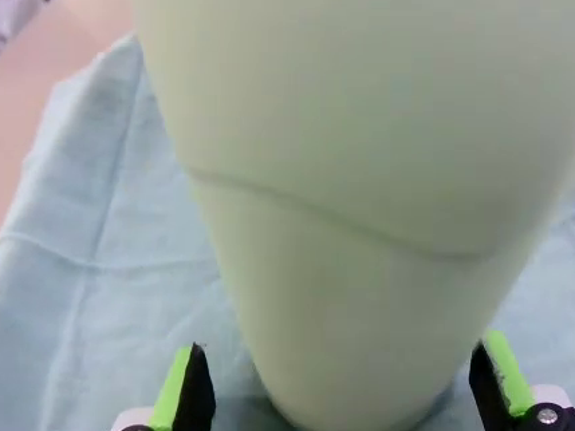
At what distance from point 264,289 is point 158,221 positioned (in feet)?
0.460

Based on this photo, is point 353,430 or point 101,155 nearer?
point 353,430

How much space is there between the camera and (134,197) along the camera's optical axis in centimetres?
23.4

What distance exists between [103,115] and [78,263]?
10.5 cm

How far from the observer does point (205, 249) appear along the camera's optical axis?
21.0cm

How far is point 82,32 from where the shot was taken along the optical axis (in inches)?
16.25

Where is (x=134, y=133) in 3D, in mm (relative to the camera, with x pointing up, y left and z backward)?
(46, 87, -266)

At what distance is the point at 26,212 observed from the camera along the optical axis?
19.7 cm

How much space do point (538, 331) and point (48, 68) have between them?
1.287ft

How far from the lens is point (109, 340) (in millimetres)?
177

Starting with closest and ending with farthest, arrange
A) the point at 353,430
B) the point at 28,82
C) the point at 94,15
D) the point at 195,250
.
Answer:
1. the point at 353,430
2. the point at 195,250
3. the point at 28,82
4. the point at 94,15

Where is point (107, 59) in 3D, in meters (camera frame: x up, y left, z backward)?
(0.103, 0.121, -0.300)

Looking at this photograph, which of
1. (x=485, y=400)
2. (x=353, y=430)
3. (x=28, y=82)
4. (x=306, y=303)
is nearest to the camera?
(x=306, y=303)

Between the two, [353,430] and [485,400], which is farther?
[353,430]

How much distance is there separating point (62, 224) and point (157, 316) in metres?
0.064

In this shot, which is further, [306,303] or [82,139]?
[82,139]

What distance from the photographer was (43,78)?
1.152 ft

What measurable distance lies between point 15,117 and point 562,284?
1.164ft

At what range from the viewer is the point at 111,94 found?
0.280 metres

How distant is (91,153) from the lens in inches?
9.55

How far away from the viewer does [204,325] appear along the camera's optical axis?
0.598 ft

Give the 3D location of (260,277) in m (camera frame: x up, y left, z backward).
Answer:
(-0.012, 0.005, -0.093)

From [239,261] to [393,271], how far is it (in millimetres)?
30
